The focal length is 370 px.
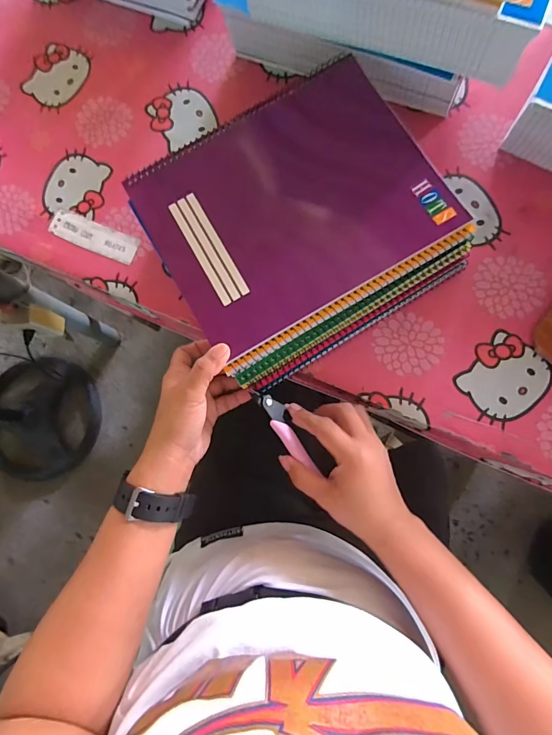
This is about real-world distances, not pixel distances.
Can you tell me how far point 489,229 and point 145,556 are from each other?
0.442m

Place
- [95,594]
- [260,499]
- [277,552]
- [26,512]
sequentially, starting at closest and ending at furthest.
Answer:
[95,594], [277,552], [260,499], [26,512]

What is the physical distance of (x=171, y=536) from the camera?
322 millimetres

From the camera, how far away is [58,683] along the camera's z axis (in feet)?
0.844

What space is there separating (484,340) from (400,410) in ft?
0.352

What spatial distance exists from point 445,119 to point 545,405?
0.315m

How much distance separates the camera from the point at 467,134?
1.301ft

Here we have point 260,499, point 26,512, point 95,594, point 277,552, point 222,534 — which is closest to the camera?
point 95,594

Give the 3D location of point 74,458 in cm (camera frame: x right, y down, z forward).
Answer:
(-64.4, 29.0, 119.4)

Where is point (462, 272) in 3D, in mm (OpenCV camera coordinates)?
(186, -95, 374)

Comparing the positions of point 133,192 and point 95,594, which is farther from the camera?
point 133,192

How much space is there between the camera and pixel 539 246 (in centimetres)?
37.1

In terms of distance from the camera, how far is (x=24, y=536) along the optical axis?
1194mm

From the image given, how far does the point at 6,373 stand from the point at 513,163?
57.26 inches

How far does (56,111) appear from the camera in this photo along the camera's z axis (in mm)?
442

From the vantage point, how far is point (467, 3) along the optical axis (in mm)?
288

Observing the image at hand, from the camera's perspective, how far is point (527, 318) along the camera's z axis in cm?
36.3

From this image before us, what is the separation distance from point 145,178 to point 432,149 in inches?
11.62

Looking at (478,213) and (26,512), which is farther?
(26,512)

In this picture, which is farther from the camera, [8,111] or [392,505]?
[8,111]

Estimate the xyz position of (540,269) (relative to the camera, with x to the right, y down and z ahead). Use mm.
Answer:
(261, -96, 368)

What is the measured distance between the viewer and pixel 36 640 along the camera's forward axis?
0.275 m

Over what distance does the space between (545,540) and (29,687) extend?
3.998 feet
